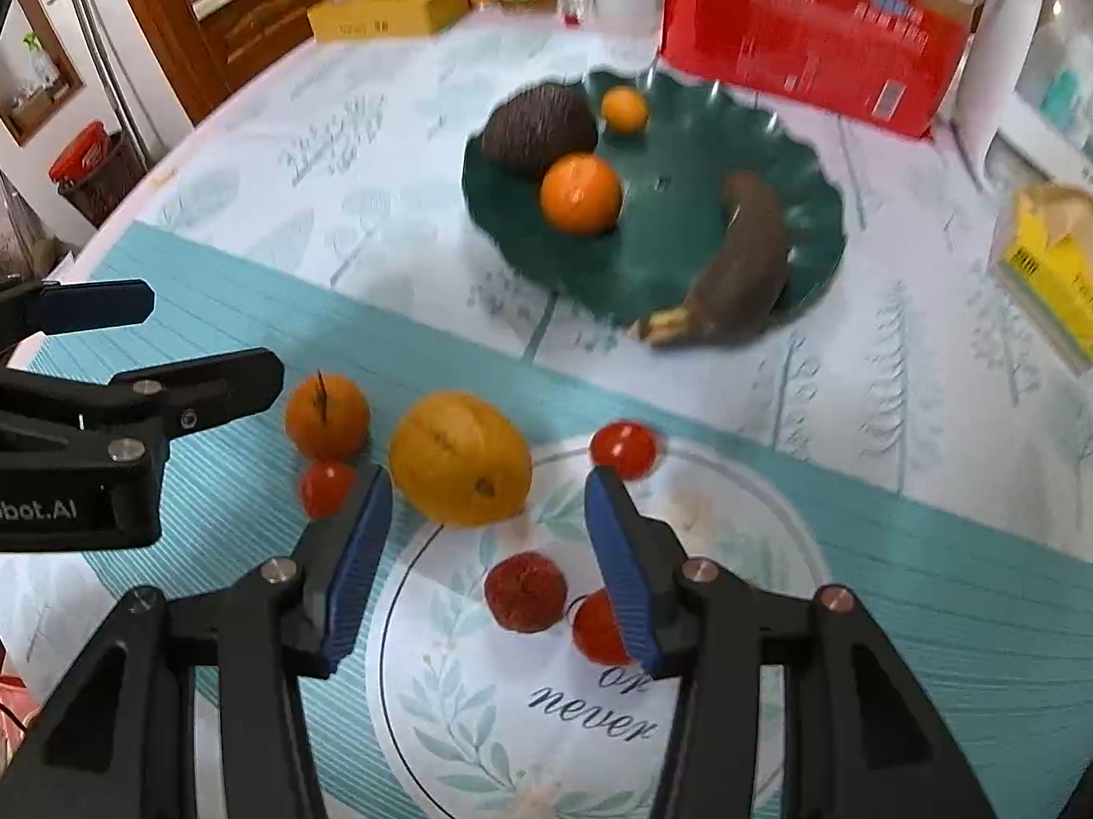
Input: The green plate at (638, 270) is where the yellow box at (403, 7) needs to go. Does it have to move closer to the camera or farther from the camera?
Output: Closer
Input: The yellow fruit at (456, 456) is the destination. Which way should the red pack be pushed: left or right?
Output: Left
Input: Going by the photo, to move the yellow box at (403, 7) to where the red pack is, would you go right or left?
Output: Right
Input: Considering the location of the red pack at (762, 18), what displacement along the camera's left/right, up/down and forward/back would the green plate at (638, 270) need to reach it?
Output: Right by 0.139 m, then up by 0.222 m, then forward by 0.024 m
